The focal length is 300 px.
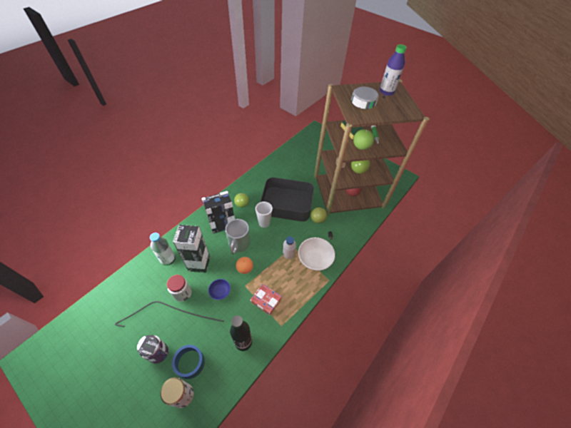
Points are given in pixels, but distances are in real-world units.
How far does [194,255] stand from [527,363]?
6.470 ft

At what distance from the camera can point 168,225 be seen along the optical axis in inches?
87.03

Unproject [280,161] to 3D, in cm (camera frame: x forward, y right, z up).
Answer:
(153.9, -2.7, 26.6)

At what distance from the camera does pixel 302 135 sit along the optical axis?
5.453ft

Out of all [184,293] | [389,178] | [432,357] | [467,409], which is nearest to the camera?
[432,357]

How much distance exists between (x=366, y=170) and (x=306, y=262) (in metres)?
0.449

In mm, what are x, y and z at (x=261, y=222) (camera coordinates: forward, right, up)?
(1263, -100, -34)

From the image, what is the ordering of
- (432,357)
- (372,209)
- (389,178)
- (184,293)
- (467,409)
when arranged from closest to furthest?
(432,357) → (184,293) → (389,178) → (372,209) → (467,409)

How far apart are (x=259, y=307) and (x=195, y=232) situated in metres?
0.352

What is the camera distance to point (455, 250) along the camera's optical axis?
1569mm

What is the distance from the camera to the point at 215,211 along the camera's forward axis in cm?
116.4

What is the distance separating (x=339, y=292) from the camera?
6.408 feet

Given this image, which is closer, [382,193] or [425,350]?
[425,350]

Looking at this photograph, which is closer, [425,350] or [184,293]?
[425,350]

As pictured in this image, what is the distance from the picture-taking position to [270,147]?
2.741m

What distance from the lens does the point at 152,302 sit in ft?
3.573

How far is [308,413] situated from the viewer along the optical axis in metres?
1.565

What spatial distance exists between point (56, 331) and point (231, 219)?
70.4 centimetres

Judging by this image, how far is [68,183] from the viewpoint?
94.97 inches

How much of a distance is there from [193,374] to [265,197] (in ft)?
2.494

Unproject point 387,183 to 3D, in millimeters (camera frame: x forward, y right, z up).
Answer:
(1251, 419, 125)

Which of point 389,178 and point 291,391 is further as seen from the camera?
point 291,391

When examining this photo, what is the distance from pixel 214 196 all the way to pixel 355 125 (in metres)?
0.578
